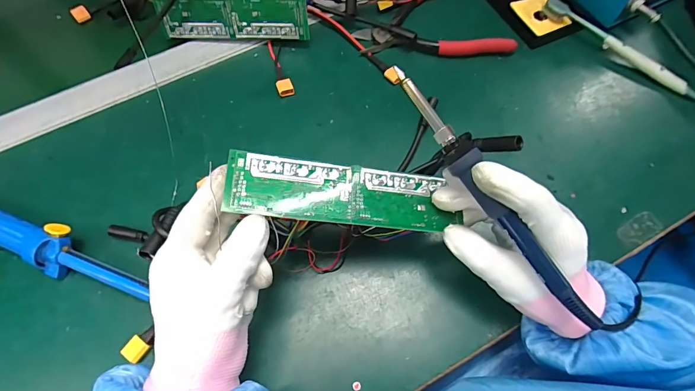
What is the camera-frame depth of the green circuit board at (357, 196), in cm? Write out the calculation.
Edges: (224, 186), (461, 215)
Physical span across the line of sight: about 17.1 cm
Span in the image = sqrt((461 - 224)^2 + (215 - 186)^2) = 239 px
Focal length: about 380 px
Depth = focal length * physical span / span in the image = 380 * 17.1 / 239 = 27.2 cm
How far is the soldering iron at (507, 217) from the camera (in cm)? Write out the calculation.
Edges: (393, 68), (642, 299)
Physical span across the line of sight: about 22.6 cm
Span in the image = sqrt((642 - 393)^2 + (299 - 68)^2) = 340 px
Depth = focal length * physical span / span in the image = 380 * 22.6 / 340 = 25.3 cm
